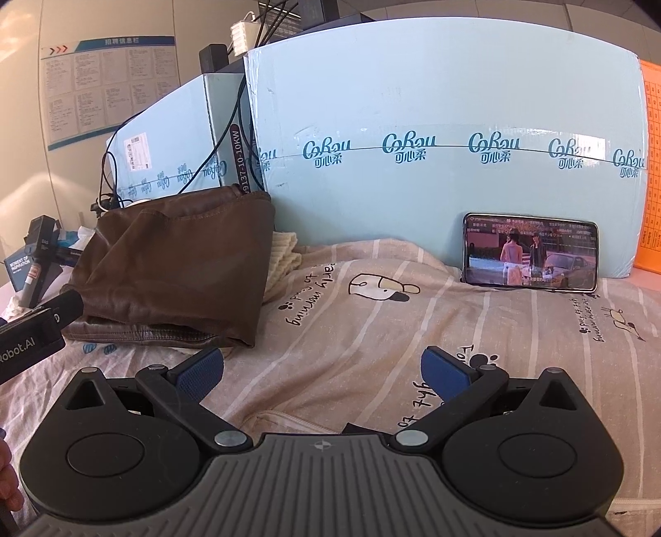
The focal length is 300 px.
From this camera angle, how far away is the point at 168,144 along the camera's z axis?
434mm

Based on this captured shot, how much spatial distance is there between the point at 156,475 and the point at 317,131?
322 mm

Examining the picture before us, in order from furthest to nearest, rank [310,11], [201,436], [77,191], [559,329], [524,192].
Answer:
[77,191] → [310,11] → [524,192] → [559,329] → [201,436]

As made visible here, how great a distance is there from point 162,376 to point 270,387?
11.0 centimetres

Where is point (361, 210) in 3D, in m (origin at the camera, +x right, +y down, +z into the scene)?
(0.044, -0.069, 0.322)

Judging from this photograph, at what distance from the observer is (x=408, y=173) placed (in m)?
0.29

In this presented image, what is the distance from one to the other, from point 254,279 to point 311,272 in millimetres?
66

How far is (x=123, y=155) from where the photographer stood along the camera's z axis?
547mm

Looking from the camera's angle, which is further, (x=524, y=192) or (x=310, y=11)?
(x=310, y=11)

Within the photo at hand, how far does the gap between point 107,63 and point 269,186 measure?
2.24 m

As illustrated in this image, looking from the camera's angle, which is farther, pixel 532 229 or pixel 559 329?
pixel 532 229

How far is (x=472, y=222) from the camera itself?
0.28 m

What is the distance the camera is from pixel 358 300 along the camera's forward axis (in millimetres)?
270

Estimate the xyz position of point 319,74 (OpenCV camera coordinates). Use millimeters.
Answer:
(-1, -207, 270)

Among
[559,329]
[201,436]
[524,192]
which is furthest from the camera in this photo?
[524,192]

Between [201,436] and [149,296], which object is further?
[149,296]

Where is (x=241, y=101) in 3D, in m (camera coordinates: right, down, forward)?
(-0.109, -0.243, 0.373)

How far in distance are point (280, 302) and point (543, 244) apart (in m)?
0.27

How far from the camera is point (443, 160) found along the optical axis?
0.27 metres

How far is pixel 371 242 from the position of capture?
320 millimetres

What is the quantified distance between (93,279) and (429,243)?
34.8 centimetres

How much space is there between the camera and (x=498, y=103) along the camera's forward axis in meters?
0.22

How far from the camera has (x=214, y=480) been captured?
0.141 feet
